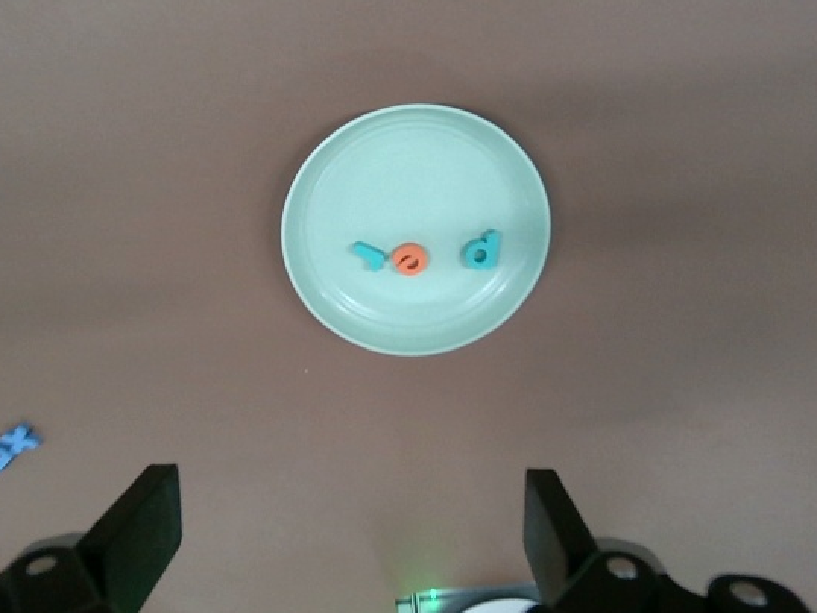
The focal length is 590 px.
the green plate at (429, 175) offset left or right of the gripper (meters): 0.04 to the right
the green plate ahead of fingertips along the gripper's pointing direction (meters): 0.29
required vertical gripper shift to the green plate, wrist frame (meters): 0.10 up
